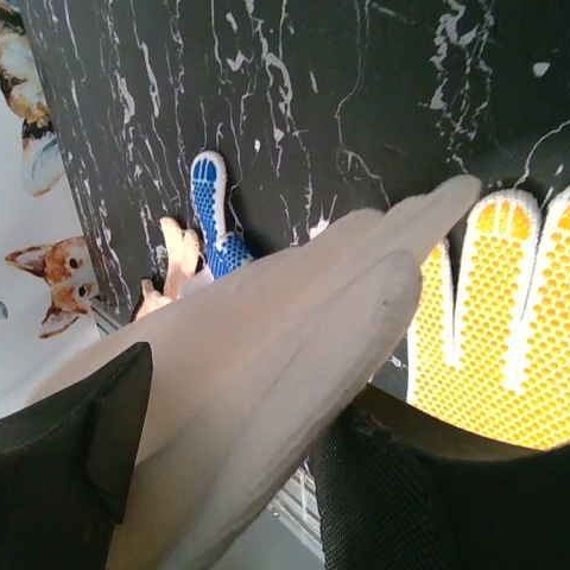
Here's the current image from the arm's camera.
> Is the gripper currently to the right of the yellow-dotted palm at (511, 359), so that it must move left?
no
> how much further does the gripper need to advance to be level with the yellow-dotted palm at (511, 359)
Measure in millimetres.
19 mm
